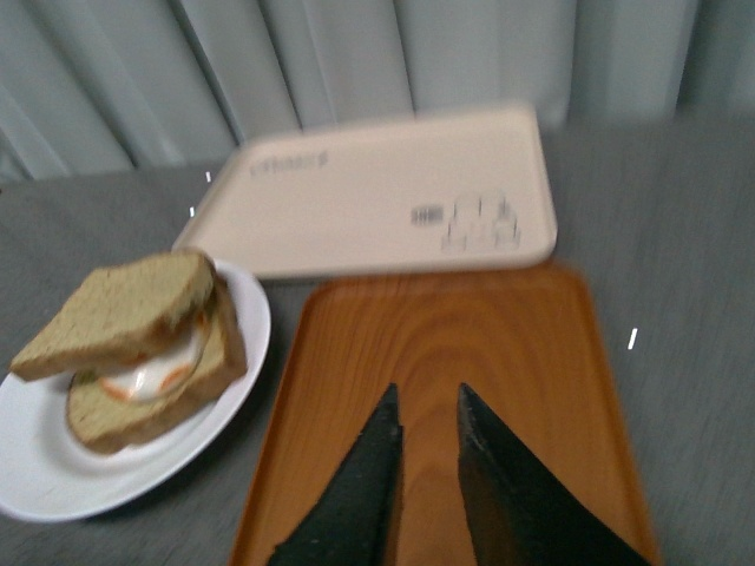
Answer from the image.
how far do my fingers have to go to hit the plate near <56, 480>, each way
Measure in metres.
Shift 0.212 m to the left, 0.183 m down and 0.117 m forward.

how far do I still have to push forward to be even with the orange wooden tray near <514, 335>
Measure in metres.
That'd be 0.193 m.

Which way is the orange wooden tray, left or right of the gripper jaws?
Right, I think.

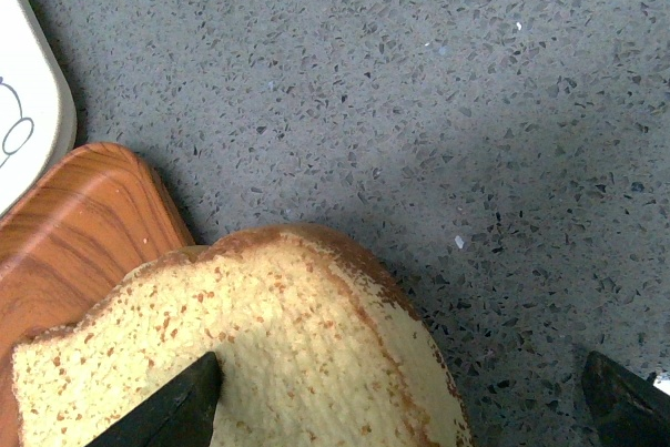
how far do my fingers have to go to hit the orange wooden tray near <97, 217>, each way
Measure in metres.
Shift 0.107 m to the left, 0.001 m up and 0.077 m forward.

